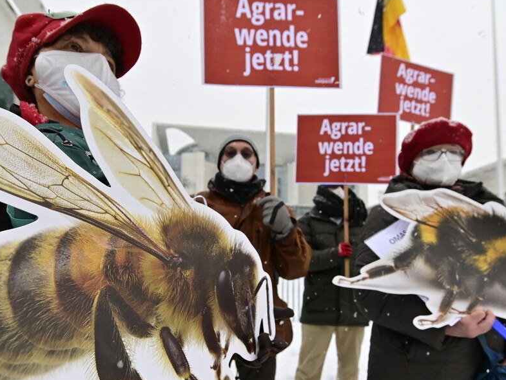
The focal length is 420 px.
* **the red knit hat located at column 55, row 28 camera distance (centimeters):** 95
* **Distance (the red knit hat located at column 55, row 28, the khaki trousers located at column 316, row 368) (centimeters):** 215
* **the large bee cutout located at column 75, row 272 distance from lens (centimeters):** 66
* **sensor-to-spot at pixel column 200, row 299 distance (centimeters):** 81
* **Euclidean the large bee cutout located at column 75, row 272–the spot at pixel column 200, row 299 (centimeters):** 24
* **measured depth of the spot at pixel column 55, row 230 (centimeters):** 64
* **d_depth(the khaki trousers located at column 316, row 368, the spot at pixel column 57, row 328) (centimeters):** 186
* **the spot at pixel column 257, row 77 distance from lens (centimeters):** 247
